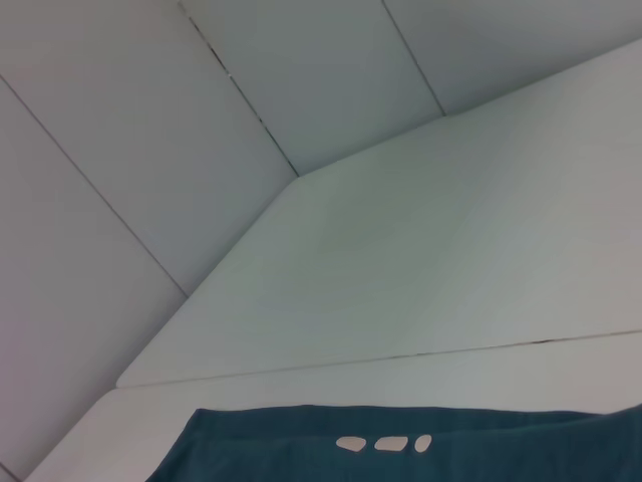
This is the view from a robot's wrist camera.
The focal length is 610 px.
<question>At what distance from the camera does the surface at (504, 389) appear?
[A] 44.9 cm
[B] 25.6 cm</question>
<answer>[A]</answer>
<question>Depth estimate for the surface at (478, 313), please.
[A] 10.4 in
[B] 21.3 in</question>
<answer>[B]</answer>
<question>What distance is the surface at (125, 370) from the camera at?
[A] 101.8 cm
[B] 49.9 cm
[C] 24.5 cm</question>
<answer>[A]</answer>
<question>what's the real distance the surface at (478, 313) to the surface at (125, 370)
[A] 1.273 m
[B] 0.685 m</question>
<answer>[B]</answer>
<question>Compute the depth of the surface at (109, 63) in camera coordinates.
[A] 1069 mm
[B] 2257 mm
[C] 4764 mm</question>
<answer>[A]</answer>
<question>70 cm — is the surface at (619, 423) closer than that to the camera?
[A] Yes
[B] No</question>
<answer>[A]</answer>
